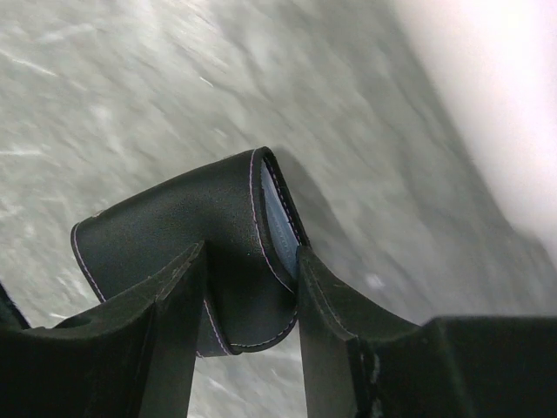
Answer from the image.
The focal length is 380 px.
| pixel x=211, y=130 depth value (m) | 0.153 |
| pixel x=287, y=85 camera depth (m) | 0.139 |
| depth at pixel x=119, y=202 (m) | 0.178 |
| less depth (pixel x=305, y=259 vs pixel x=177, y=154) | pixel x=305, y=259 |
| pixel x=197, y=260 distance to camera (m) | 0.125 |
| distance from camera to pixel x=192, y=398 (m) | 0.214 |
